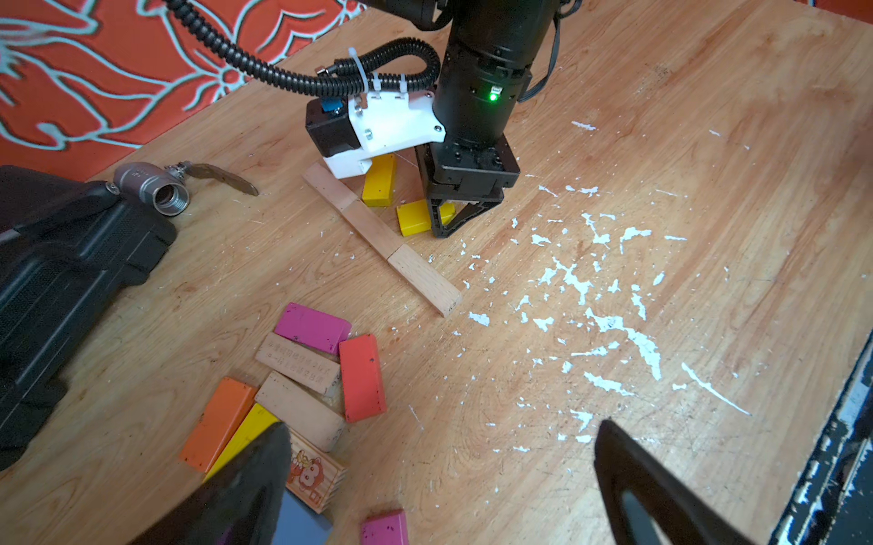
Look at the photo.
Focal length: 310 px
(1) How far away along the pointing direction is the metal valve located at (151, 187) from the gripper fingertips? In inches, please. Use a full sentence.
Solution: The forward offset of the metal valve located at (151, 187) from the gripper's fingertips along the gripper's axis is 10.2 in.
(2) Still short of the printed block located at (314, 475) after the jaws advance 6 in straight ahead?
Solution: no
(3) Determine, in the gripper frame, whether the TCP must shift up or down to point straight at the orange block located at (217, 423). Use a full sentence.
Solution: In the gripper's frame, pointing straight at the orange block located at (217, 423) requires the gripper to move down.
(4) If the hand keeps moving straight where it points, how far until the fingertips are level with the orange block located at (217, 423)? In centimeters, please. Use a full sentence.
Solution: The orange block located at (217, 423) lies ahead of the gripper tips, along the gripper axis, by 10.2 cm.
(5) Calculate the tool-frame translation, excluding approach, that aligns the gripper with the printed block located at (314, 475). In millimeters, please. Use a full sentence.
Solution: The alignment correction needed for the printed block located at (314, 475) in gripper coordinates is 93 mm left and 142 mm down.
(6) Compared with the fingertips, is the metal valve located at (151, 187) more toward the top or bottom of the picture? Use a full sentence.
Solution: The metal valve located at (151, 187) is closer to the top edge than the fingertips.
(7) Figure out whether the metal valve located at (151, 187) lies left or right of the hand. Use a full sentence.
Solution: Relative to the gripper, the metal valve located at (151, 187) is on the left.
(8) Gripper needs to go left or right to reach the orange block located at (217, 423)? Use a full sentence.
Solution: Relative to the gripper, the orange block located at (217, 423) is on the left.
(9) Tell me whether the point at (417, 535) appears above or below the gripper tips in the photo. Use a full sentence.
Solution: In the photo, the point at (417, 535) is below the gripper tips.
